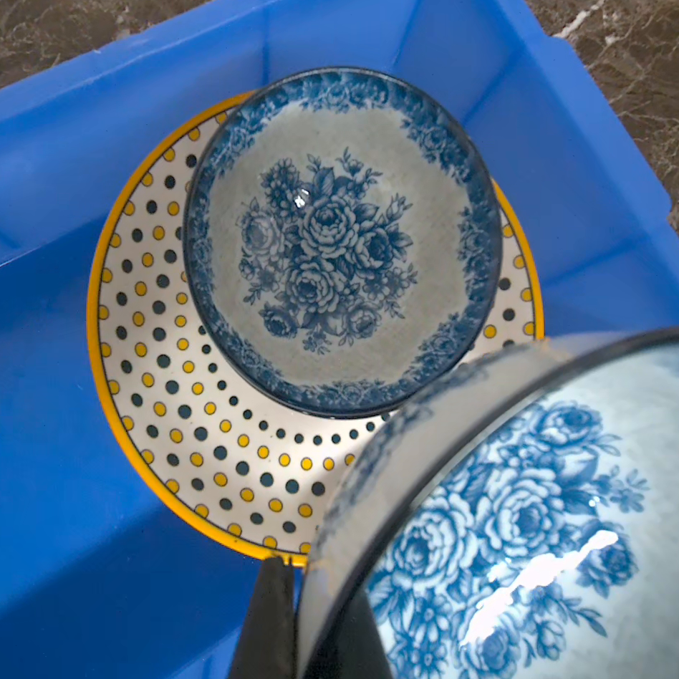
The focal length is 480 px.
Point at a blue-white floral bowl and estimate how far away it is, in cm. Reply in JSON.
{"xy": [342, 230], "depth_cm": 21.7}
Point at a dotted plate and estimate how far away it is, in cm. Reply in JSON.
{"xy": [246, 463], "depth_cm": 22.2}
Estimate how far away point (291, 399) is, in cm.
16.7
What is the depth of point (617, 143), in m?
0.21
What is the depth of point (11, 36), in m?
0.29
